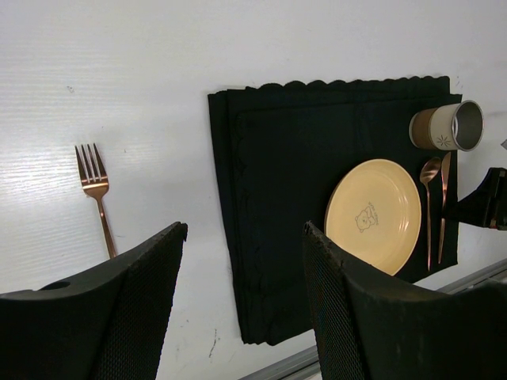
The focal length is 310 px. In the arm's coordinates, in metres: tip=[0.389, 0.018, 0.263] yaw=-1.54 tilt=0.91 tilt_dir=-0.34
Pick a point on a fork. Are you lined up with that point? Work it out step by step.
Fork: pixel (93, 181)
Where the gripper would land if lowered straight down: (163, 195)
Gap right in the picture ≈ -0.076 m
Gap up in the picture ≈ 0.017 m
Picture right, in the arm's axes = (cos(yaw), sin(yaw)) = (cos(-1.54), sin(-1.54)) = (0.031, -1.000)
Picture up, in the arm's axes = (-sin(yaw), cos(yaw)) = (1.000, 0.031)
Move = gap right × picture right + gap up × picture up = -0.076 × (0.031, -1.000) + 0.017 × (1.000, 0.031) = (0.015, 0.077) m
New position = tip + move = (0.389, 0.018) + (0.015, 0.077) = (0.404, 0.095) m
Length of the move = √(0.015² + 0.077²) = 0.078 m
Lined up (within 0.02 m)? 0.078 ≥ 0.02, so no
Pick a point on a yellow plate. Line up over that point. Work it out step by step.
Yellow plate: pixel (374, 207)
Where the gripper would land if lowered straight down: (163, 195)
Gap right in the picture ≈ 0.336 m
Gap up in the picture ≈ -0.026 m
Picture right, in the arm's axes = (cos(yaw), sin(yaw)) = (cos(-1.54), sin(-1.54)) = (0.031, -1.000)
Picture up, in the arm's axes = (-sin(yaw), cos(yaw)) = (1.000, 0.031)
Move = gap right × picture right + gap up × picture up = 0.336 × (0.031, -1.000) + (-0.026) × (1.000, 0.031) = (-0.016, -0.337) m
New position = tip + move = (0.389, 0.018) + (-0.016, -0.337) = (0.373, -0.319) m
Length of the move = √((-0.016)² + (-0.337)²) = 0.337 m
Lined up before the move (within 0.02 m)? 0.337 ≥ 0.02, so no
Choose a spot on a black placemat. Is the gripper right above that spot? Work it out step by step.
Black placemat: pixel (275, 152)
Where the gripper would land if lowered straight down: (163, 195)
Gap right in the picture ≈ 0.149 m
Gap up in the picture ≈ 0.056 m
Picture right, in the arm's axes = (cos(yaw), sin(yaw)) = (cos(-1.54), sin(-1.54)) = (0.031, -1.000)
Picture up, in the arm's axes = (-sin(yaw), cos(yaw)) = (1.000, 0.031)
Move = gap right × picture right + gap up × picture up = 0.149 × (0.031, -1.000) + 0.056 × (1.000, 0.031) = (0.061, -0.147) m
New position = tip + move = (0.389, 0.018) + (0.061, -0.147) = (0.450, -0.129) m
Length of the move = √(0.061² + (-0.147)²) = 0.159 m
Lined up (within 0.02 m)? 0.159 ≥ 0.02, so no
